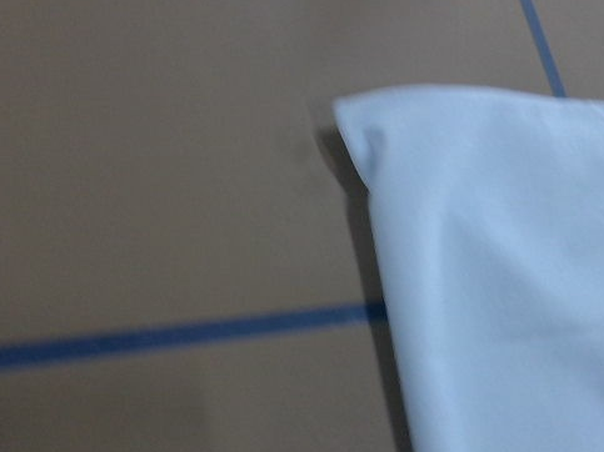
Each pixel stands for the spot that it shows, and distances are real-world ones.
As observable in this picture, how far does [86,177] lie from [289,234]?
94mm

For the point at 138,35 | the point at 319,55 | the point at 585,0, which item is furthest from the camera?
the point at 585,0

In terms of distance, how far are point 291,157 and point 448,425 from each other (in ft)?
0.479

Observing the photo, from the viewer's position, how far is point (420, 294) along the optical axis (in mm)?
278

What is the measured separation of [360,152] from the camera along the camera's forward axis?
0.300m

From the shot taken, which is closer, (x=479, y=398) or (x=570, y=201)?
(x=479, y=398)

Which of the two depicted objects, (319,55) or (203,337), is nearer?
(203,337)

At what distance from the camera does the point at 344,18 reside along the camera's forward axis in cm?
33.3

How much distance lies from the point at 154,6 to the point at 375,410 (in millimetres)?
227

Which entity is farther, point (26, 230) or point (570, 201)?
point (570, 201)

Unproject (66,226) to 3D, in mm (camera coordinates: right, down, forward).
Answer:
(-100, 0, 248)

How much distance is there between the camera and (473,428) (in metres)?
0.263

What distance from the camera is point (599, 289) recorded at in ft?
1.018

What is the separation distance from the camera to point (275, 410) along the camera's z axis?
0.800 feet

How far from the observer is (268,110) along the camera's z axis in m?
0.297

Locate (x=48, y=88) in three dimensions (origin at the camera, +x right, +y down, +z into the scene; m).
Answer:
(-0.116, -0.063, 0.269)

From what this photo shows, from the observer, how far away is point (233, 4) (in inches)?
12.46

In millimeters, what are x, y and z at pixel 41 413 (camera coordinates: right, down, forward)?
(-98, 71, 220)

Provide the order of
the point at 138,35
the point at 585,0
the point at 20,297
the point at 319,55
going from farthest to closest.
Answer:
1. the point at 585,0
2. the point at 319,55
3. the point at 138,35
4. the point at 20,297

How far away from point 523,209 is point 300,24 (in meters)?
0.159

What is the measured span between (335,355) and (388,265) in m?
0.052

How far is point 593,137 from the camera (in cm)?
34.8

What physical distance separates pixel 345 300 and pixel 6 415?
5.72 inches
